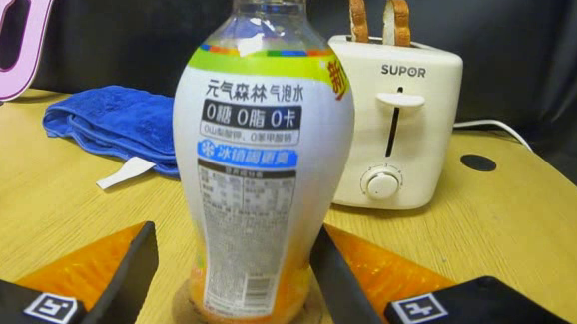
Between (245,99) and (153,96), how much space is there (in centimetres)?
51.0

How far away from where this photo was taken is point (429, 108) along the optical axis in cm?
23.6

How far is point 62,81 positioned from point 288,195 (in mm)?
658

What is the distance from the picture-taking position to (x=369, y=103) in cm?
24.6

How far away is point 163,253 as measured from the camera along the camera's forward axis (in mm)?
235

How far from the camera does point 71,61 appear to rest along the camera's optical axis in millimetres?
495

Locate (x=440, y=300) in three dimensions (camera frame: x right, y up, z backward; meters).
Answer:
(0.048, -0.051, -0.084)

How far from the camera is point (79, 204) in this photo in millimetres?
260

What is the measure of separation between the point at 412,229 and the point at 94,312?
266mm

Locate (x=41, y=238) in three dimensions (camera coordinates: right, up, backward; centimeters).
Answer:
(-19.6, -8.8, -20.4)

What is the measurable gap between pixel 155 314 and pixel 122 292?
10.5 centimetres

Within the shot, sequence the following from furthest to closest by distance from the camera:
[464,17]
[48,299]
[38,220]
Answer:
[464,17] > [38,220] > [48,299]

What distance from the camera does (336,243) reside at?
14.0 cm

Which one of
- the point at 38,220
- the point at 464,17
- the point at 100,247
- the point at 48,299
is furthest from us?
the point at 464,17

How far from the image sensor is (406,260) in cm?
12.5

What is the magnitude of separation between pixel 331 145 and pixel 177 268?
7.38 inches

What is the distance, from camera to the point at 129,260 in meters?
0.11

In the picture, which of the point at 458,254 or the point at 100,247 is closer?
the point at 100,247

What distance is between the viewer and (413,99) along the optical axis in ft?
0.75

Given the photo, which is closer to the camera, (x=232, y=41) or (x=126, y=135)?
(x=232, y=41)

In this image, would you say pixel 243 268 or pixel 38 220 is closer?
pixel 243 268

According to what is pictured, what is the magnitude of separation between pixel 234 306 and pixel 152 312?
0.273 ft

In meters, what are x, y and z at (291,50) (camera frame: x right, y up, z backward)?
(0.002, 0.035, -0.083)
